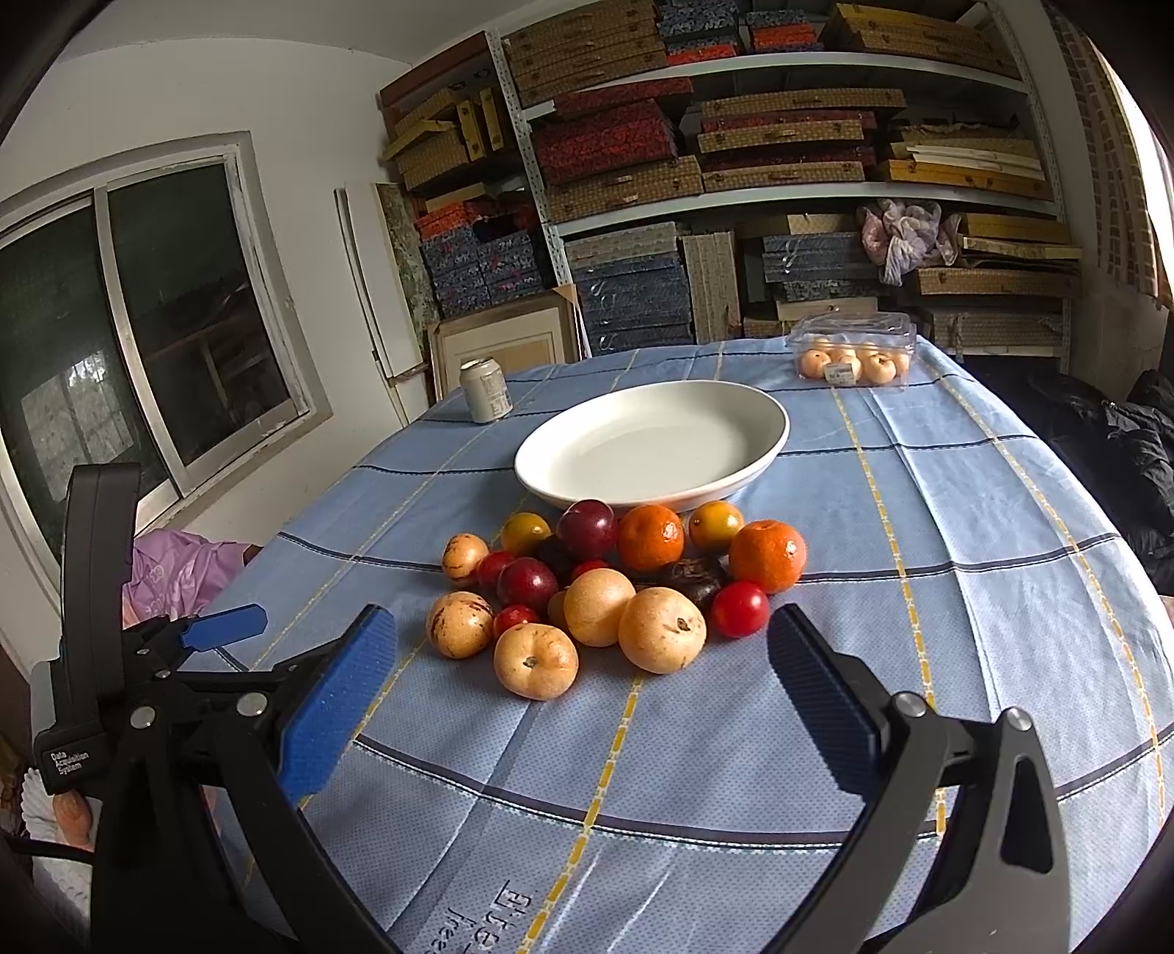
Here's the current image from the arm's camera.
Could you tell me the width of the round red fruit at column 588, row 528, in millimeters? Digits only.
37
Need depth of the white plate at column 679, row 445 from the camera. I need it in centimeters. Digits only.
43.6
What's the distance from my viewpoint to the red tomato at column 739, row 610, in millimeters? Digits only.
224
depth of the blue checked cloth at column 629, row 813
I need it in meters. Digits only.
0.160
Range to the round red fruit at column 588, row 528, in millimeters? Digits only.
281
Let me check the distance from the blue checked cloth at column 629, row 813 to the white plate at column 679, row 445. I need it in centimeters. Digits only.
33.9
